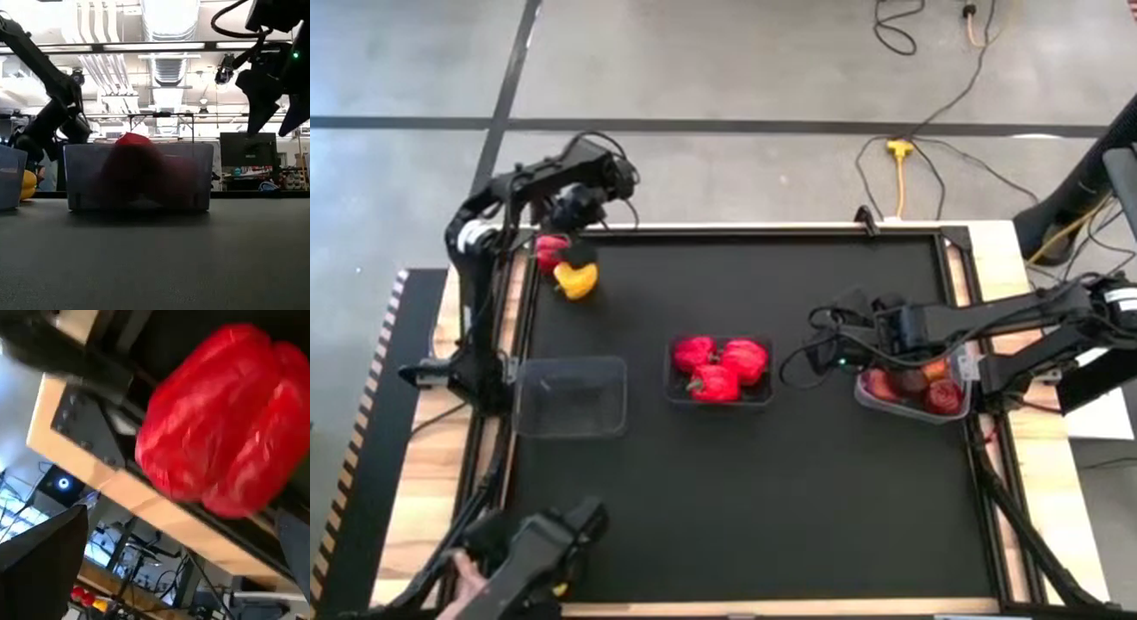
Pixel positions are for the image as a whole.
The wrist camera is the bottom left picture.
Camera view: the red pepper at pixel (233, 420) left or right of the gripper?
Right
